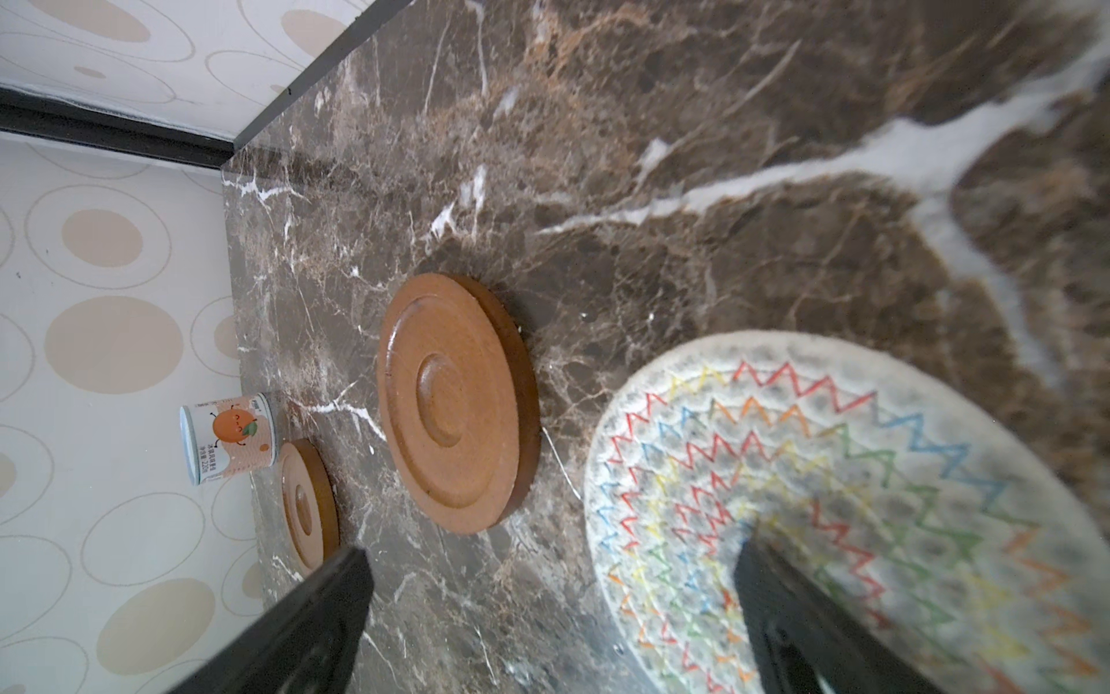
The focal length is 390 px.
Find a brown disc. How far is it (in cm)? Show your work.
Location: (457, 379)
Edges: (450, 276), (467, 533)
Size in the image = √((467 − 450)² + (533 − 276)²) = 258 px
Actual size ≈ 10.3 cm
Distance from the camera = focal length × actual size / size in the image = 390 × 10.3 / 258 = 15.6 cm
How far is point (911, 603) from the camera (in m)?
0.08
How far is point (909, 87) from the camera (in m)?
0.07
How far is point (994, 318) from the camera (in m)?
0.07
